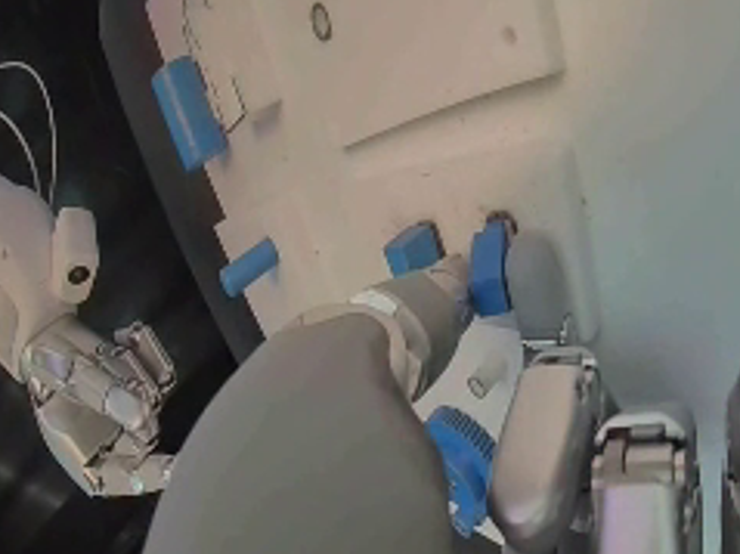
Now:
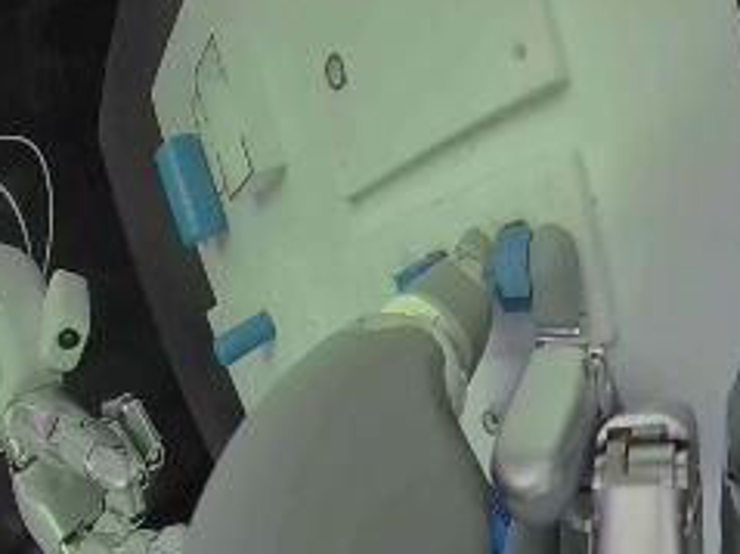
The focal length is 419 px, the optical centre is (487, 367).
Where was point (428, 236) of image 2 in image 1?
[419, 203]
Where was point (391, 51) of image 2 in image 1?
[376, 10]
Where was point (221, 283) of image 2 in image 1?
[227, 200]
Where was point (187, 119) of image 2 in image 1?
[181, 44]
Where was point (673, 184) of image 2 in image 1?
[668, 199]
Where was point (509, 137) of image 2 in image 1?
[499, 117]
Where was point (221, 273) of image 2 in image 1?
[226, 191]
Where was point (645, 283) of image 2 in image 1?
[632, 286]
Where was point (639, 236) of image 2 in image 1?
[628, 242]
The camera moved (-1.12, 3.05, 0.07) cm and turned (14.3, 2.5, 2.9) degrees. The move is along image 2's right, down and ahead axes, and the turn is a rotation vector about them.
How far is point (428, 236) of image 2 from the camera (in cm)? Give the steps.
Same point in image 1: (419, 203)
Lens distortion: too large to triangulate
Estimated depth ~ 15.4 cm
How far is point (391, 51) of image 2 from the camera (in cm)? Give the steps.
Same point in image 1: (376, 10)
Lens distortion: too large to triangulate
Estimated depth ~ 13.0 cm
